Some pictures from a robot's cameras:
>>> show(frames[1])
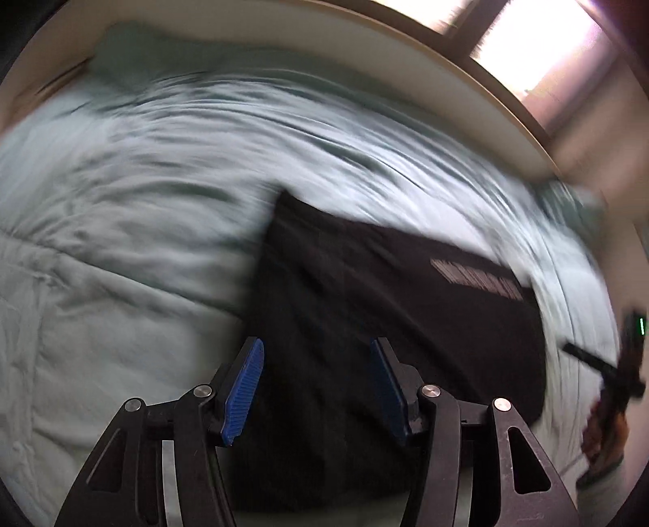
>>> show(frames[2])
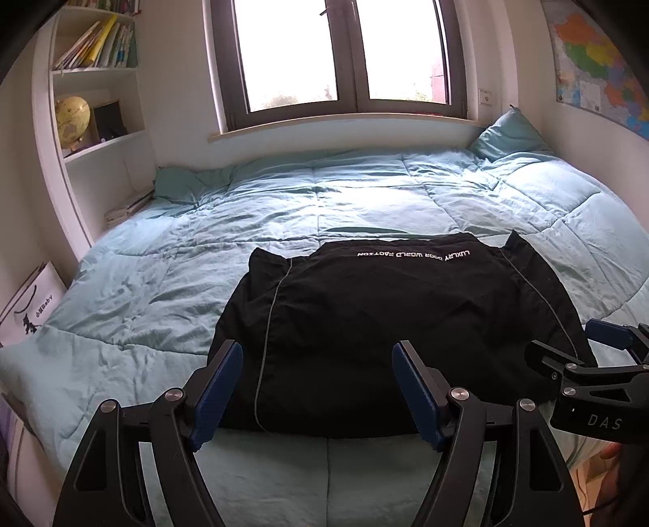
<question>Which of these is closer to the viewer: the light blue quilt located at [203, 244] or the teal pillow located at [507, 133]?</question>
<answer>the light blue quilt</answer>
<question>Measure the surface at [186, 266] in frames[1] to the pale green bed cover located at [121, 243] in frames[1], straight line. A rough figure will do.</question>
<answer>8 centimeters</answer>
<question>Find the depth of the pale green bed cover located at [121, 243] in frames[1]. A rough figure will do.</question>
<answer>19 centimeters</answer>
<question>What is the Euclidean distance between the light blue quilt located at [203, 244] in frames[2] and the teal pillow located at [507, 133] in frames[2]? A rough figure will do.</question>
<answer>129 centimeters</answer>
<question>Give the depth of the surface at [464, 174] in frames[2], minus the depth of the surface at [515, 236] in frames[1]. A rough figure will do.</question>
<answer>33 centimeters</answer>
